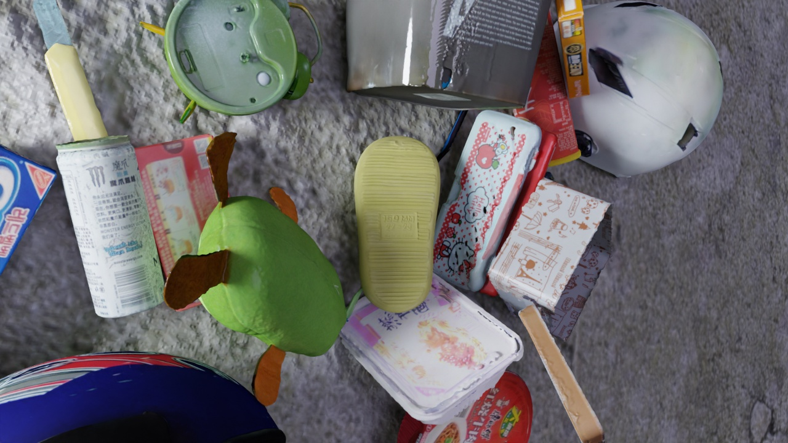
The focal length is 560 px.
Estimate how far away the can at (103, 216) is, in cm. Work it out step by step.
Endpoints: (92, 139), (131, 313)
Real span ≈ 15.0 cm
Apparent span = √((131 - 92)² + (313 - 139)²) = 178 px
Depth = focal length × real span / apparent span = 560 × 15.0 / 178 = 47.2 cm
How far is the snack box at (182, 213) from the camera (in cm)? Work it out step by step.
Endpoints: (142, 146), (168, 276)
Real span ≈ 12.4 cm
Apparent span = √((168 - 142)² + (276 - 146)²) = 133 px
Depth = focal length × real span / apparent span = 560 × 12.4 / 133 = 52.2 cm
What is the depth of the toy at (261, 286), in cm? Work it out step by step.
Endpoints: (207, 149), (354, 305)
Real span ≈ 19.1 cm
Apparent span = √((354 - 207)² + (305 - 149)²) = 214 px
Depth = focal length × real span / apparent span = 560 × 19.1 / 214 = 50.0 cm
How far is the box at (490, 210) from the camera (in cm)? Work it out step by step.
Endpoints: (517, 117), (449, 282)
Real span ≈ 20.9 cm
Apparent span = √((517 - 449)² + (282 - 117)²) = 178 px
Depth = focal length × real span / apparent span = 560 × 20.9 / 178 = 65.8 cm
